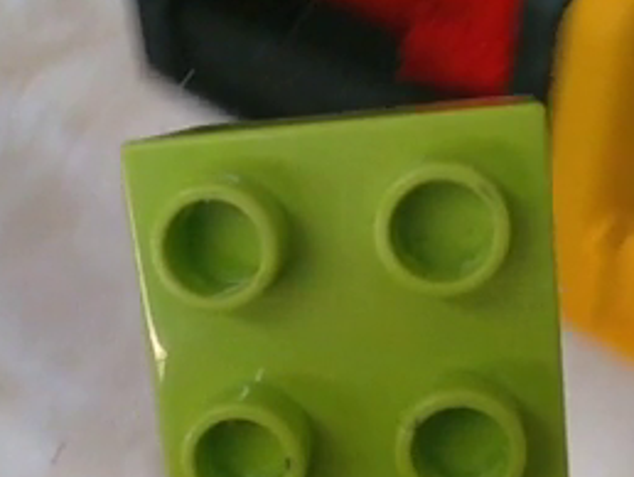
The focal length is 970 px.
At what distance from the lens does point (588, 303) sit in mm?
173

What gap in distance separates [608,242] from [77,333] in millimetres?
167

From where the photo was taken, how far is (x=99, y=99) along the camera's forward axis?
0.30 meters

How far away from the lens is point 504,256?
7.4 centimetres

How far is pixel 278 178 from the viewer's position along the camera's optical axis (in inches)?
3.00

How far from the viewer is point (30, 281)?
0.29m

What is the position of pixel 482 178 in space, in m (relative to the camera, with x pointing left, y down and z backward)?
(-0.012, -0.004, -0.072)

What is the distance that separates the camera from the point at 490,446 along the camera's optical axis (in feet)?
0.25

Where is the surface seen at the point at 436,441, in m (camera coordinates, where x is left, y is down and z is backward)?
(-0.009, 0.016, -0.076)

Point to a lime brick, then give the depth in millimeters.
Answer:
[364,404], 76 millimeters

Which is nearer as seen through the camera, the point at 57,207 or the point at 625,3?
the point at 625,3

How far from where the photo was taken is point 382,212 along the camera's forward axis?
0.07 meters

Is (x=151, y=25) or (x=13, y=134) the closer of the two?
(x=151, y=25)

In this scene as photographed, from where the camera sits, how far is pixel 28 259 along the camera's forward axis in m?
0.30

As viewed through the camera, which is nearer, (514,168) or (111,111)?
(514,168)

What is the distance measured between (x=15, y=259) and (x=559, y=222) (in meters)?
0.19

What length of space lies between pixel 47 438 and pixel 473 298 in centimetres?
22.3
